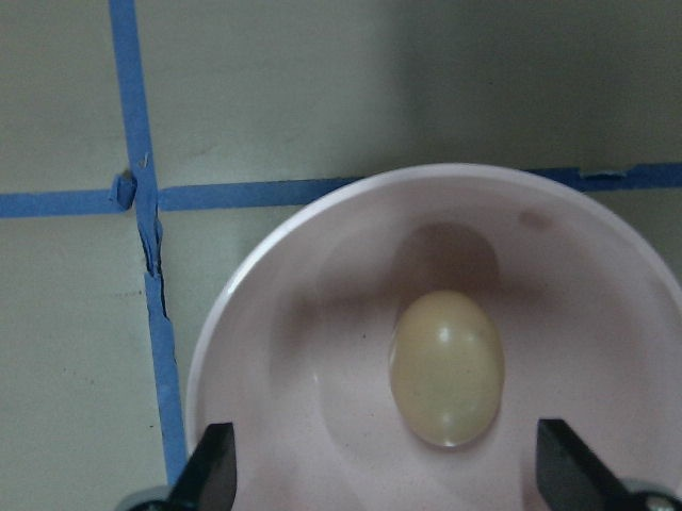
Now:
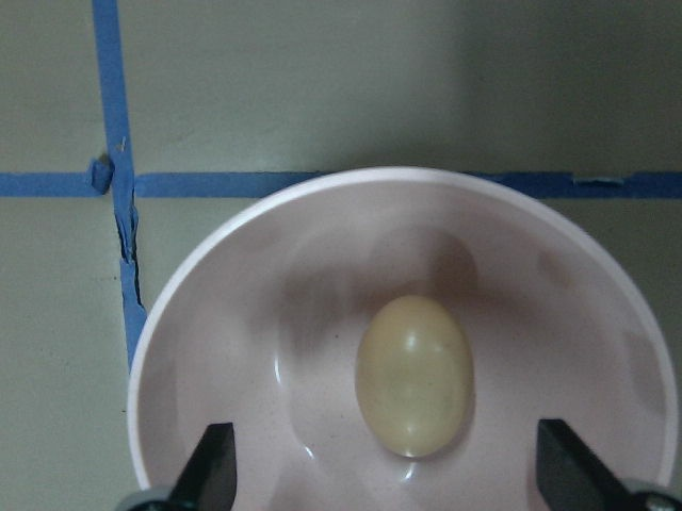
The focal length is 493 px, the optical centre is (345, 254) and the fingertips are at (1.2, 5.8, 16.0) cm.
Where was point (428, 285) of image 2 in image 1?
[454, 280]
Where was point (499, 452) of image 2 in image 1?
[529, 438]
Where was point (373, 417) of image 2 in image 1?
[407, 412]
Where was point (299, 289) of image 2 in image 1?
[328, 292]
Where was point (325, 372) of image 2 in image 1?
[355, 371]
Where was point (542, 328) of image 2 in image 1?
[570, 314]
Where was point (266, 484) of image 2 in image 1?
[305, 485]
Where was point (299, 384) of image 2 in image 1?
[332, 386]
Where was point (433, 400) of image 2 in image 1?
[467, 390]
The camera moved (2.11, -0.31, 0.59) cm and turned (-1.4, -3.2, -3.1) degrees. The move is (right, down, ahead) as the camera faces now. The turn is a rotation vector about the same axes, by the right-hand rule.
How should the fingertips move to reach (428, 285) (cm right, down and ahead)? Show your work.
In image 1: (454, 280)
Lens distortion: small
Without the rotation = (454, 280) rotated by (1.4, 3.2, 3.1) degrees = (482, 275)
Parallax in x = 482 - 428 = 54 px
Pixels from centre = 482 - 345 = 137 px
Depth = (focal length * move right - pixels from centre * move ahead) / parallax = (493 * 2.11 - 137 * 0.59) / 54 = (1040.23 - 80.83) / 54 = 959.4 / 54 = 17.8 cm
Right of the camera = (x - centre x) * depth / focal length = (428 - 345) * 17.8 / 493 = 3.0 cm
Down from the camera = (y - centre y) * depth / focal length = (285 - 254) * 17.8 / 493 = 1.1 cm
From the fingertips = (right, down, depth) - fingertips = (3.0, 1.1, 17.8) - (1.2, 5.8, 16.0) = (1.8, -4.7, 1.8) cm
Between the fingers? no
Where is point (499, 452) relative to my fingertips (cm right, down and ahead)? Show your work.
In image 1: (529, 438)
Lens distortion: small
Without the rotation = (529, 438) rotated by (1.4, 3.2, 3.1) degrees = (549, 439)
Parallax in x = 549 - 499 = 50 px
Pixels from centre = 549 - 345 = 204 px
Depth = (focal length * move right - pixels from centre * move ahead) / parallax = (493 * 2.11 - 204 * 0.59) / 50 = (1040.23 - 120.36) / 50 = 919.87 / 50 = 18.4 cm
Right of the camera = (x - centre x) * depth / focal length = (499 - 345) * 18.4 / 493 = 5.7 cm
Down from the camera = (y - centre y) * depth / focal length = (452 - 254) * 18.4 / 493 = 7.4 cm
From the fingertips = (right, down, depth) - fingertips = (5.7, 7.4, 18.4) - (1.2, 5.8, 16.0) = (4.5, 1.6, 2.4) cm
Between the fingers? no
